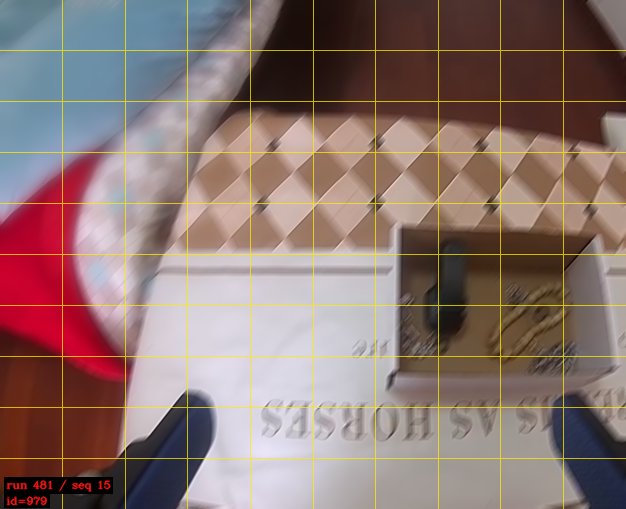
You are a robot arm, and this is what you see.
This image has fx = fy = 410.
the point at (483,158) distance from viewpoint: 0.43 m
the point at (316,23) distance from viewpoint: 1.37 m
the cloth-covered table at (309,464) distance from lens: 0.31 m
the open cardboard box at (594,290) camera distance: 0.29 m
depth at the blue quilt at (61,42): 0.39 m
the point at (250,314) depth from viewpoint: 0.38 m
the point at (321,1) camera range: 1.45 m
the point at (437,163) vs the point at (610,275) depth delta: 0.09 m
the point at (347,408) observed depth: 0.33 m
